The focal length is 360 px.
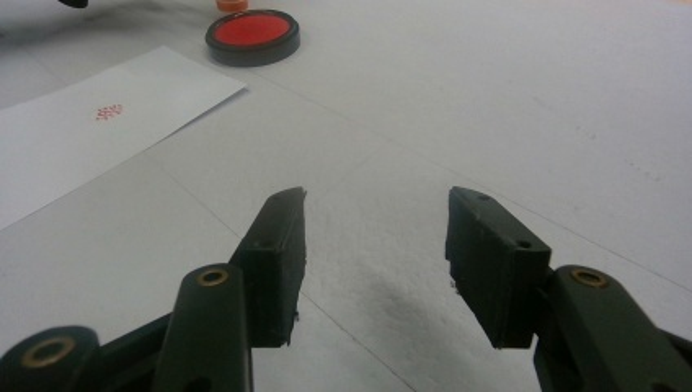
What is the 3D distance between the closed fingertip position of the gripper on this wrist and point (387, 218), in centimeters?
4.4

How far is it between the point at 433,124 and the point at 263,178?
9.7 centimetres

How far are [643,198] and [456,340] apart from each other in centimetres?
11.4

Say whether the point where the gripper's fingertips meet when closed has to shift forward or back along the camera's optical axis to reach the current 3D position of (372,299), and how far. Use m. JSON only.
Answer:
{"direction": "forward", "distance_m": 0.018}

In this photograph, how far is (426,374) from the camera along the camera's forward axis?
11.3 cm

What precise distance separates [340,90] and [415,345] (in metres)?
0.159

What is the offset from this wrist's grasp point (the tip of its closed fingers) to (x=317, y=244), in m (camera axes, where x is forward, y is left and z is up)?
(0.035, 0.020, -0.011)

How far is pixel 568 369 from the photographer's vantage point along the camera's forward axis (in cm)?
6.2

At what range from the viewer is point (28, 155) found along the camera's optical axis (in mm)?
190

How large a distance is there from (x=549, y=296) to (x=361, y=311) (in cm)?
7.2

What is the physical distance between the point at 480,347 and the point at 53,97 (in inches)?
11.20

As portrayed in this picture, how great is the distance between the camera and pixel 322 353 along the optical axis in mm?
119

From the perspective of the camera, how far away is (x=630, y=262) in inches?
5.37

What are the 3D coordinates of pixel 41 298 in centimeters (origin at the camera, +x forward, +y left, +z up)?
(13.5, 11.6, -3.9)

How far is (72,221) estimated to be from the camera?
0.160 metres

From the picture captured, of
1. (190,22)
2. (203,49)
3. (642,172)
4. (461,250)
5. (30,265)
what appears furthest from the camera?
(190,22)

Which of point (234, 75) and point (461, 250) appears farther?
point (234, 75)

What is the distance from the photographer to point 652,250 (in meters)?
0.140

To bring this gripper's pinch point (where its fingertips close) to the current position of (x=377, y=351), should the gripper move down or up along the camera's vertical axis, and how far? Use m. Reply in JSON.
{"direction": "down", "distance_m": 0.044}

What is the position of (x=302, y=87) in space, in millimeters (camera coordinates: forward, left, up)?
(227, 27, 70)

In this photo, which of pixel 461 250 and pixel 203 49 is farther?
pixel 203 49

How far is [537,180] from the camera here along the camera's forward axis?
0.548 feet

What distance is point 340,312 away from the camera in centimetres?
12.8

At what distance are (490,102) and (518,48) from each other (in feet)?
0.252

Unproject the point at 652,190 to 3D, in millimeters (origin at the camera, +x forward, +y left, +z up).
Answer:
(160, -140, 3)

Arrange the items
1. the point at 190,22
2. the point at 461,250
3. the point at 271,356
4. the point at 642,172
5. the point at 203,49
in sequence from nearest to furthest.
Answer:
1. the point at 461,250
2. the point at 271,356
3. the point at 642,172
4. the point at 203,49
5. the point at 190,22

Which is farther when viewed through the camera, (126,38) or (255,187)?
(126,38)
